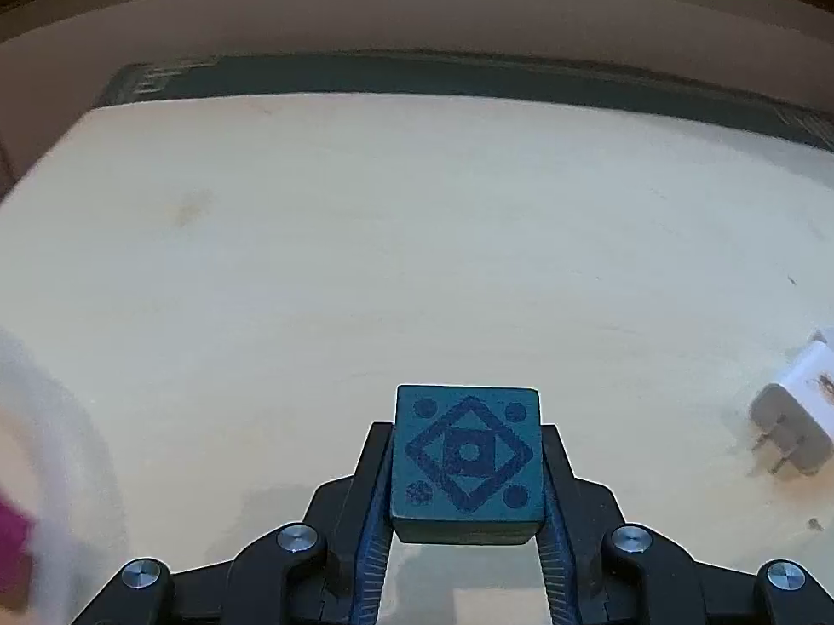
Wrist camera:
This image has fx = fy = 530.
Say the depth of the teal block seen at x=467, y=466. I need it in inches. Roughly 3.8 in.
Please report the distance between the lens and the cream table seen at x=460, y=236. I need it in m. Roughly 0.261 m.
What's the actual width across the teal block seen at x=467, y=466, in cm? Roughly 2.9 cm.
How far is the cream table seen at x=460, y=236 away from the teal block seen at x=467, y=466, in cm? Roughly 17.7 cm.
